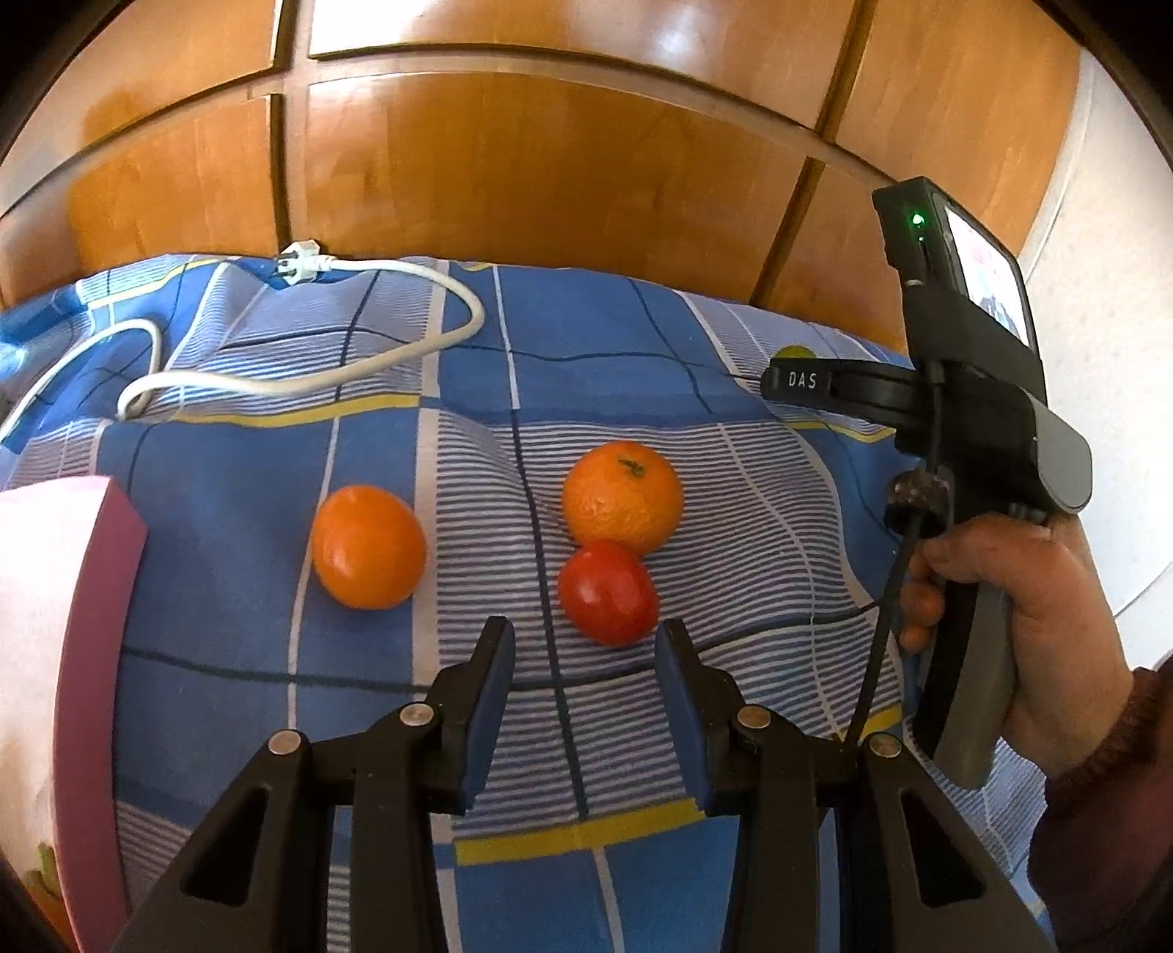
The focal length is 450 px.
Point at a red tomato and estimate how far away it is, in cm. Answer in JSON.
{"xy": [608, 597], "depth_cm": 12.3}
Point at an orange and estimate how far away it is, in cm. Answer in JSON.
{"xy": [368, 547], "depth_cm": 11.0}
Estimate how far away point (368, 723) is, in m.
0.102
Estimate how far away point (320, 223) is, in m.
0.228
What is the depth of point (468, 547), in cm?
14.3
